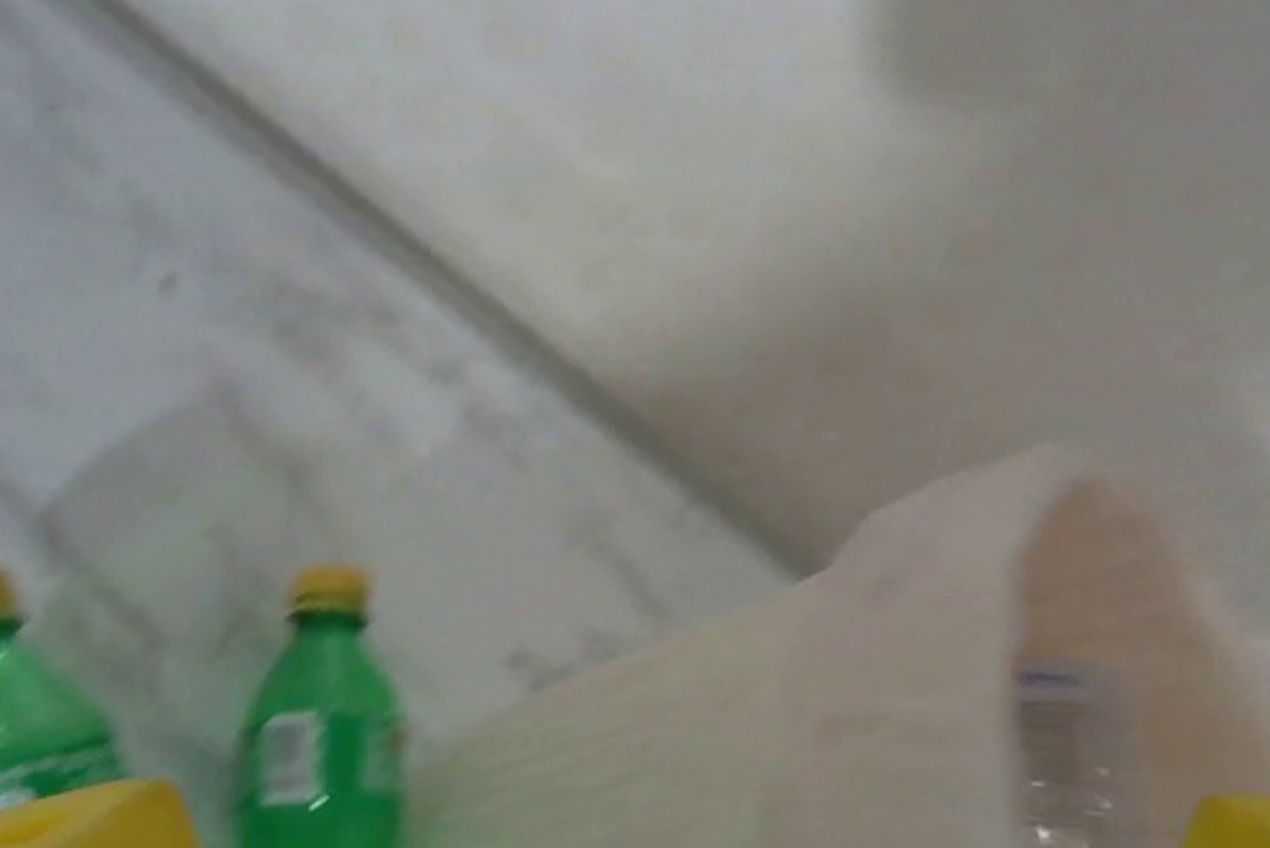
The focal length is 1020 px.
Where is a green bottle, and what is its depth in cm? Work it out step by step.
Location: (320, 812)
Opposite edges: (239, 785), (400, 788)
Apparent size = √((400 - 239)² + (788 - 785)²) = 161 px
Physical size ≈ 5.6 cm
Distance from the camera = focal length × physical size / apparent size = 1020 × 5.6 / 161 = 35.5 cm
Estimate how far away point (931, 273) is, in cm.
52.9
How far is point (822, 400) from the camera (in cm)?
62.1
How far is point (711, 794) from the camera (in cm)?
28.0
